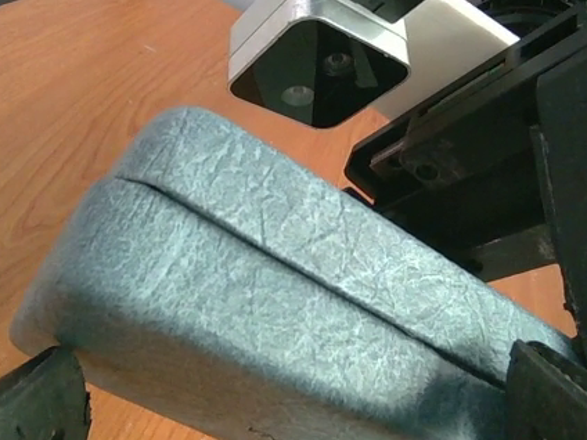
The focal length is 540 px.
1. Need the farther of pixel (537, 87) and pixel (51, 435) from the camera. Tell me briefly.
Pixel (537, 87) is further away.
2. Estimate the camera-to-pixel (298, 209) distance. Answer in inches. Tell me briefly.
Pixel (298, 209) sits about 3.3 inches away.
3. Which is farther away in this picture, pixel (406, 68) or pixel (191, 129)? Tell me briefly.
Farther: pixel (406, 68)
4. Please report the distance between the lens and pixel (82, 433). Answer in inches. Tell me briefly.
Roughly 3.9 inches from the viewpoint.
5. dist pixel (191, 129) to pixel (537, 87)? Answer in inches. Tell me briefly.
Roughly 3.8 inches in a straight line.
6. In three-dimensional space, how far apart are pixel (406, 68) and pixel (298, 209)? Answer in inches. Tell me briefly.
My estimate is 3.4 inches.
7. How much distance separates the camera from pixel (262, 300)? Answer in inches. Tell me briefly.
3.1 inches.
